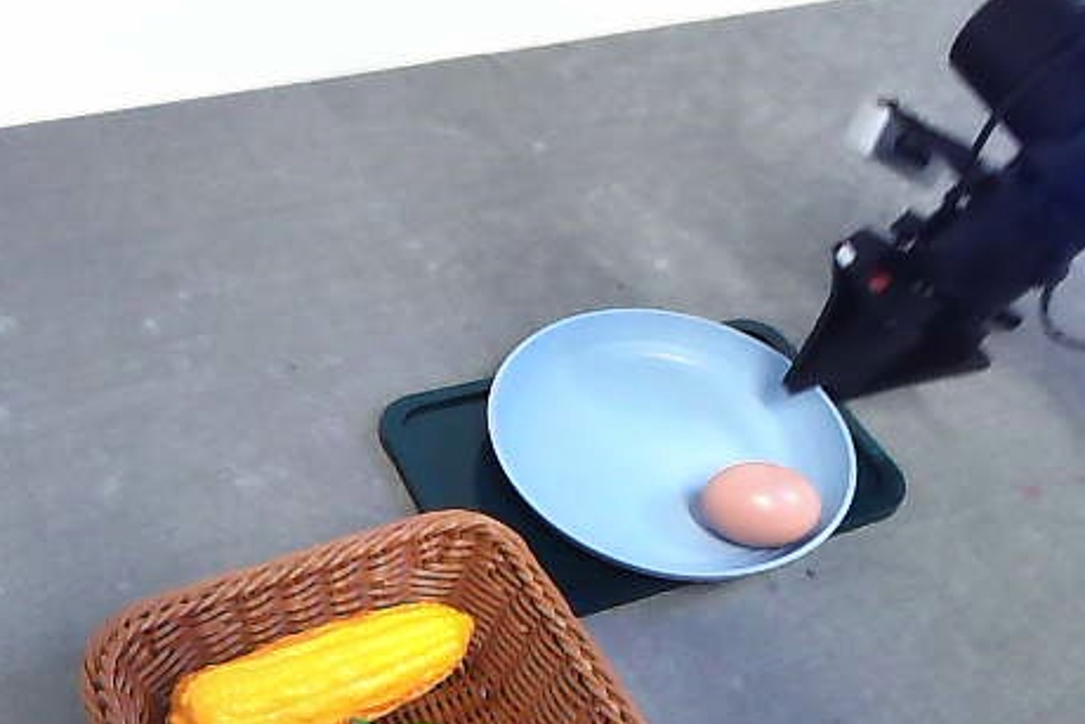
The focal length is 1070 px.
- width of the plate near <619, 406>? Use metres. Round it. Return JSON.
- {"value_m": 0.20}
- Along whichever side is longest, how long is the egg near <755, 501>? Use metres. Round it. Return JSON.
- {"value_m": 0.06}
